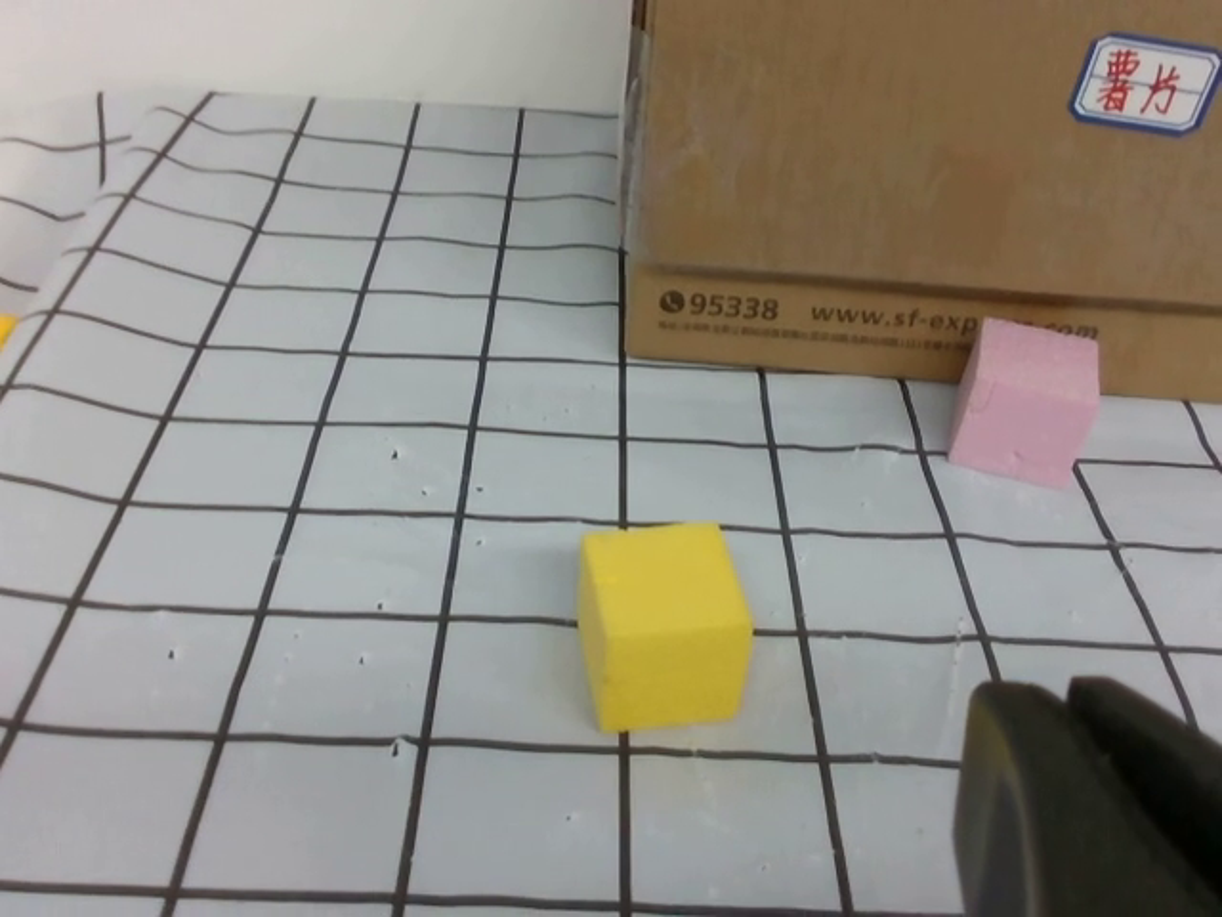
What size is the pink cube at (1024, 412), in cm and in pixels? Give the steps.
True span ~ 5.0 cm
Edge pixels: (1010, 476), (1044, 327)
Span in the image = sqrt((1044 - 1010)**2 + (476 - 327)**2) = 153 px
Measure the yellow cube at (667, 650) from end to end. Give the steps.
True span ~ 5.2 cm
Edge pixels: (656, 525), (675, 725)
Span in the image = sqrt((675 - 656)**2 + (725 - 525)**2) = 201 px
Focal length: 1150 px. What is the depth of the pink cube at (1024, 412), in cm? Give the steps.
Depth = focal length * true span / span in the image = 1150 * 5.0 / 153 = 37.6 cm
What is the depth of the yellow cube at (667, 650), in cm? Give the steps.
Depth = focal length * true span / span in the image = 1150 * 5.2 / 201 = 29.8 cm
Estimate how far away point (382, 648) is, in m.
0.317
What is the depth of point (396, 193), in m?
0.521
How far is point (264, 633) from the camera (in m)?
0.320
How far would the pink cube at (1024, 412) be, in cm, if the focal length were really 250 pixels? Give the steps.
Depth = focal length * true span / span in the image = 250 * 5.0 / 153 = 8.2 cm
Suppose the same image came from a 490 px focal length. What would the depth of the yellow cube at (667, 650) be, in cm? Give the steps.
Depth = focal length * true span / span in the image = 490 * 5.2 / 201 = 12.7 cm
